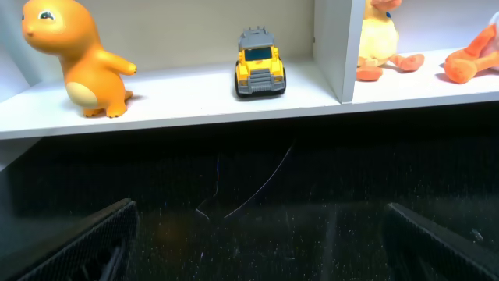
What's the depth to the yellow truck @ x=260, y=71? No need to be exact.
Approximately 30 cm

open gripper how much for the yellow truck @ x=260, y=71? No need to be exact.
Approximately 5 cm

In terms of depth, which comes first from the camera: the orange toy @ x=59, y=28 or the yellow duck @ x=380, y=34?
The orange toy

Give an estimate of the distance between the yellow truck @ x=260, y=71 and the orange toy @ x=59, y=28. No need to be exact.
Approximately 21 cm

